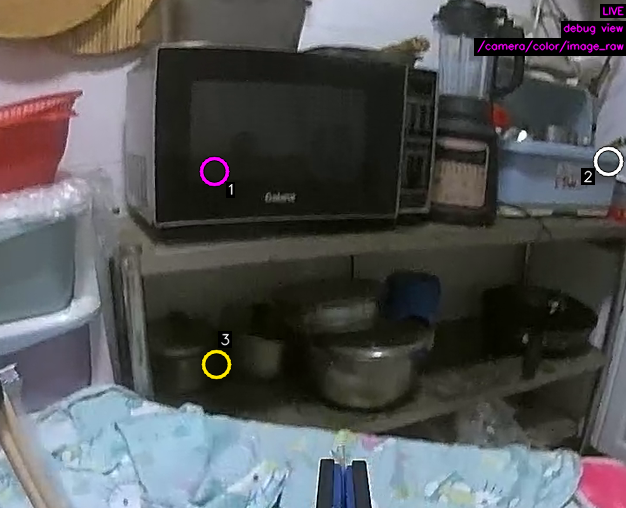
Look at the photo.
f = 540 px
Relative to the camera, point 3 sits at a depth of one hundred six centimetres.
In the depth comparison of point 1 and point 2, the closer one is point 1.
